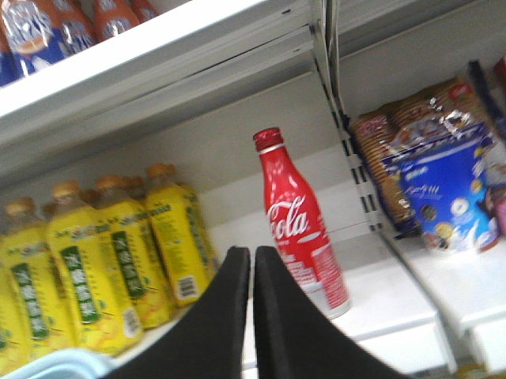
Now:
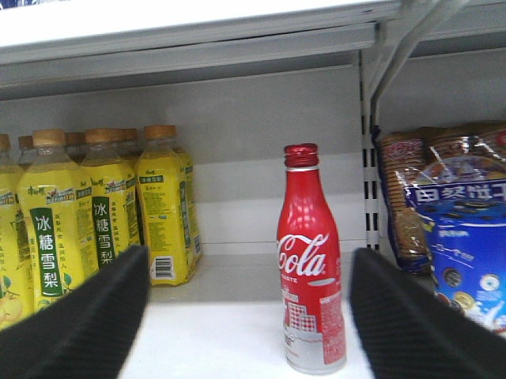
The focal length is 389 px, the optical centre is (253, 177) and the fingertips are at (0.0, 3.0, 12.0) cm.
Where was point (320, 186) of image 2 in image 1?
[289, 159]
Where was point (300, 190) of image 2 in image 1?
[273, 166]
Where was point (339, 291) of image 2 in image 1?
[328, 244]
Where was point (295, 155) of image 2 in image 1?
[262, 139]
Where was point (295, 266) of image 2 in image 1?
[284, 230]
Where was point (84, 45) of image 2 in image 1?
[75, 103]
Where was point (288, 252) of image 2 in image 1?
[276, 220]
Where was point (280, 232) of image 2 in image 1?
[266, 207]
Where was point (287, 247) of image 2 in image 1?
[274, 216]
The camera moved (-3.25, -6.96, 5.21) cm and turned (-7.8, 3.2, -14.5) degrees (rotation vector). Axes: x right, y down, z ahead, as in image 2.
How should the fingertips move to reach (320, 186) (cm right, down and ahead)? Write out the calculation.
Match in image 1: (289, 159)
Lens distortion: small
Without the rotation = (289, 159) rotated by (7.8, -3.2, 14.5) degrees = (278, 113)
Parallax in y = 113 - 186 = -73 px
Pixels from centre = 113 - 177 = -64 px
Depth = (focal length * move down - pixels from centre * move ahead) / parallax = (389 * (-6.96) - (-64) * 5.21) / (-73) = (-2707.44 - (-333.44)) / (-73) = -2374 / (-73) = 32.5 cm
Right of the camera = (x - centre x) * depth / focal length = (320 - 253) * 32.5 / 389 = 5.6 cm
Down from the camera = (y - centre y) * depth / focal length = (186 - 177) * 32.5 / 389 = 0.8 cm
From the fingertips = (right, down, depth) - fingertips = (5.6, 0.8, 32.5) - (0.0, 3.0, 12.0) = (5.6, -2.2, 20.5) cm
Between the fingers? no
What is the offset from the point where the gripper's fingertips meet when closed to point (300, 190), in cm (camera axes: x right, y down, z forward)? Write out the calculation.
Match in image 1: (273, 166)
Lens distortion: small
Without the rotation = (273, 166) rotated by (7.8, -3.2, 14.5) degrees = (260, 116)
Parallax in y = 116 - 190 = -74 px
Pixels from centre = 116 - 177 = -61 px
Depth = (focal length * move down - pixels from centre * move ahead) / parallax = (389 * (-6.96) - (-61) * 5.21) / (-74) = (-2707.44 - (-317.81)) / (-74) = -2389.63 / (-74) = 32.3 cm
Right of the camera = (x - centre x) * depth / focal length = (300 - 253) * 32.3 / 389 = 3.9 cm
Down from the camera = (y - centre y) * depth / focal length = (190 - 177) * 32.3 / 389 = 1.1 cm
From the fingertips = (right, down, depth) - fingertips = (3.9, 1.1, 32.3) - (0.0, 3.0, 12.0) = (3.9, -1.9, 20.3) cm
Between the fingers? no
